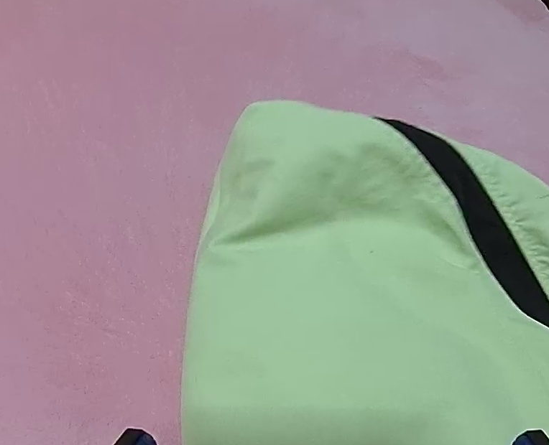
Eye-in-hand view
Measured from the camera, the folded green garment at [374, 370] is 16cm away.
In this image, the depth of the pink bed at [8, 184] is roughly 26cm.
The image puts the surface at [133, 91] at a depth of 33cm.
